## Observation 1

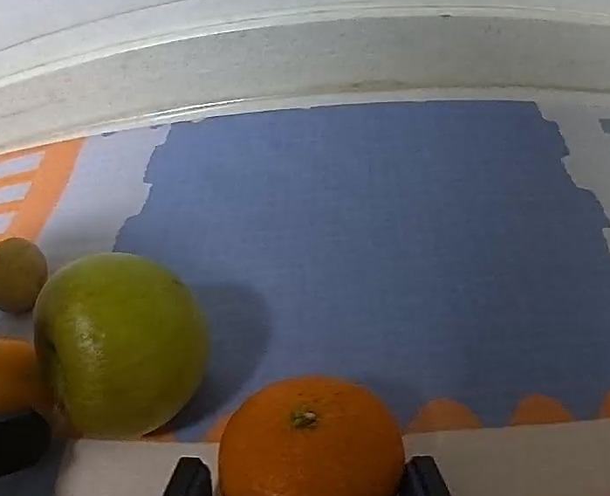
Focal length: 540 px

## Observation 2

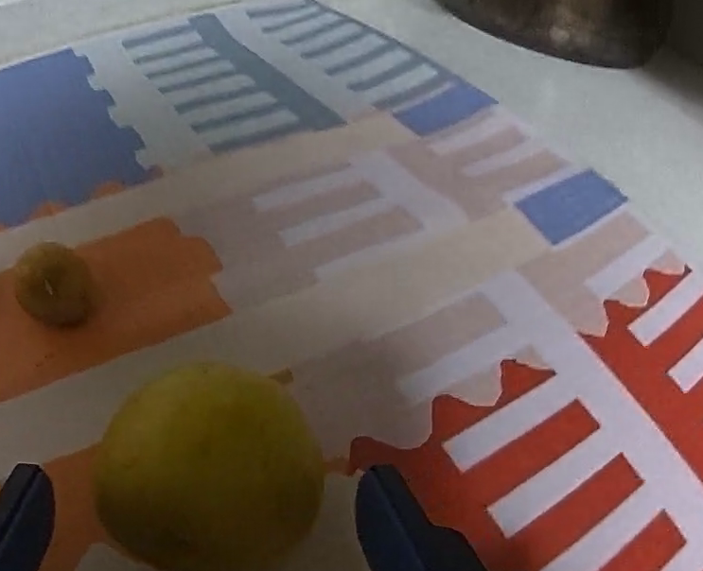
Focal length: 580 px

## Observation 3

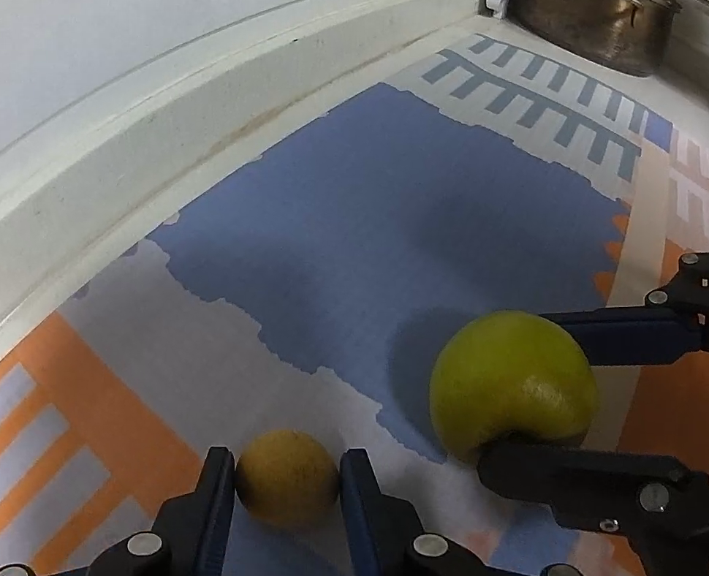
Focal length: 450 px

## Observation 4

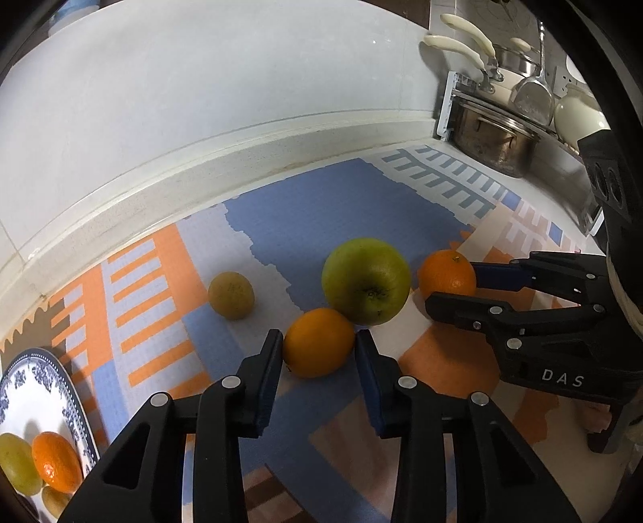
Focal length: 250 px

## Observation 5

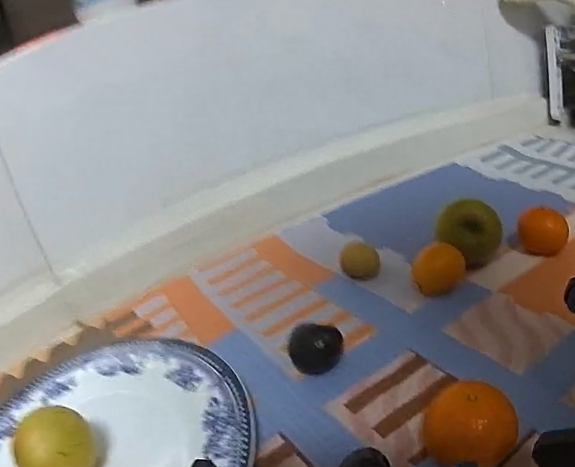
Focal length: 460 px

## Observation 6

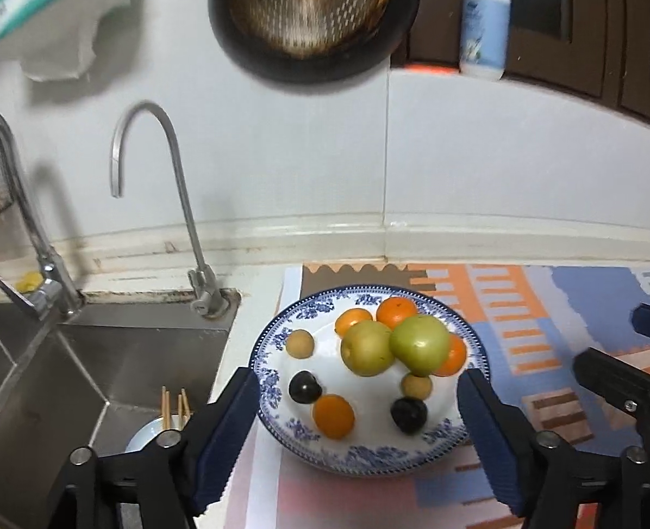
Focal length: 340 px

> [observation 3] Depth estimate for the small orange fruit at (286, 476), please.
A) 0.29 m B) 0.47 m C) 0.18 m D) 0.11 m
D)
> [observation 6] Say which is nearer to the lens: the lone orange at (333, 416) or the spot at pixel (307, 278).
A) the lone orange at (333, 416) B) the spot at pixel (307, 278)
A)
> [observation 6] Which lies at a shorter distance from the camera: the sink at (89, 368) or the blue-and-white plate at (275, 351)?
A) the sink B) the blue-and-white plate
B)
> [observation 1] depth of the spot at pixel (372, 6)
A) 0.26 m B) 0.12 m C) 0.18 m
A)
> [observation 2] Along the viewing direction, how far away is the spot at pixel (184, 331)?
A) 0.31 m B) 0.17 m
B)
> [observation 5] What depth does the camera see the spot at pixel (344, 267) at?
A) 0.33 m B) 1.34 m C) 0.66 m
A)
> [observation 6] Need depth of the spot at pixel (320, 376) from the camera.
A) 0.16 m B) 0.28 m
B)
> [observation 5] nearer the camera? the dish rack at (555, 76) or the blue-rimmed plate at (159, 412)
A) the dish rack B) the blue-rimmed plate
B)
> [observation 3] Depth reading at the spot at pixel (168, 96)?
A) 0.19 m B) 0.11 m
A)
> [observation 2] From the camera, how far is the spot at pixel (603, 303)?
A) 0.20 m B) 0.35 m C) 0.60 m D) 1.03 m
A)
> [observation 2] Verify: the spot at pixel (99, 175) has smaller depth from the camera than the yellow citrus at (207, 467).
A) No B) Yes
A)
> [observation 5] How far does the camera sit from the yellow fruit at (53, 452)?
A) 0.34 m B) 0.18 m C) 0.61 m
B)
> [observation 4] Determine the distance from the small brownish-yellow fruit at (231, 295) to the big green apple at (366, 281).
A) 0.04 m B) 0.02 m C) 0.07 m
C)
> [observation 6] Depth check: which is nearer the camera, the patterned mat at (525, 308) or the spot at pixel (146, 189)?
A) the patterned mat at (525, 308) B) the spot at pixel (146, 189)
A)
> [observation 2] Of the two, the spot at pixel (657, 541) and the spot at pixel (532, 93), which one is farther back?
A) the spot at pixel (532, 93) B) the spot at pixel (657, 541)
A)
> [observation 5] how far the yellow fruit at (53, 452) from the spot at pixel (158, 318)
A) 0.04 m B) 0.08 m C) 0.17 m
C)
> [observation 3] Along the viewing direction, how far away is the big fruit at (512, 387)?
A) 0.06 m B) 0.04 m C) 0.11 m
C)
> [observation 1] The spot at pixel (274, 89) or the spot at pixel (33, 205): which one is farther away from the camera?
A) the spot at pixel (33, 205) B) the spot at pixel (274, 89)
B)
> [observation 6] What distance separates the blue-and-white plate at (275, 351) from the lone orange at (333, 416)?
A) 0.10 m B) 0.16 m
A)
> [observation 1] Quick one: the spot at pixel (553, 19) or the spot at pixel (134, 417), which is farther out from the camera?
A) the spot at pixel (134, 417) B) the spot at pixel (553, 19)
B)
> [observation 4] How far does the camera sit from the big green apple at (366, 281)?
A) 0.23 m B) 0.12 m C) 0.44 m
B)
